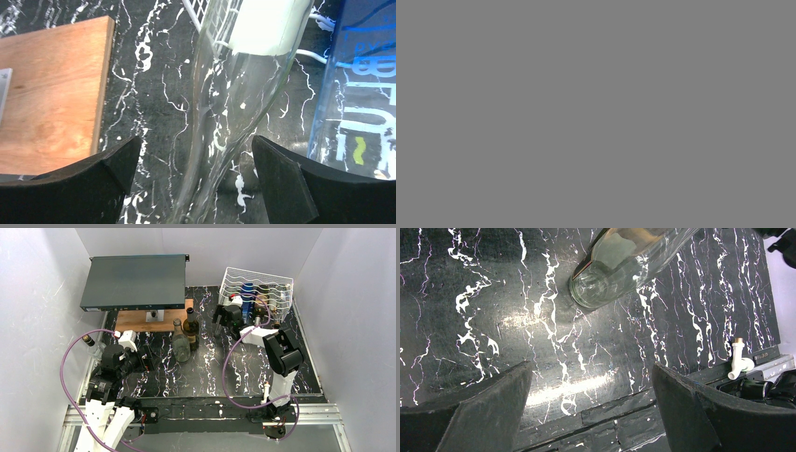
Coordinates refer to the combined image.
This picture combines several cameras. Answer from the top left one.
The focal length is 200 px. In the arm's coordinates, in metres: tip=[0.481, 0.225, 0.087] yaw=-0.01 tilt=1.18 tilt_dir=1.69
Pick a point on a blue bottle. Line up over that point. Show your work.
Blue bottle: pixel (359, 93)
Spot straight below the gripper: (215, 149)
Offset right in the picture ≈ 0.137 m
Offset up in the picture ≈ 0.044 m
Picture right, in the arm's axes = (cos(yaw), sin(yaw)) = (cos(-0.01), sin(-0.01)) = (1.000, -0.010)
Picture up, in the arm's axes = (-sin(yaw), cos(yaw)) = (0.010, 1.000)
Move = offset right * picture right + offset up * picture up = 0.137 * (1.000, -0.010) + 0.044 * (0.010, 1.000) = (0.137, 0.043) m
New position = tip + move = (0.481, 0.225) + (0.137, 0.043) = (0.618, 0.268) m
Distance to move = sqrt(0.137^2 + 0.043^2) = 0.144 m
Already lined up (within 0.02 m)? 0.144 >= 0.02, so no
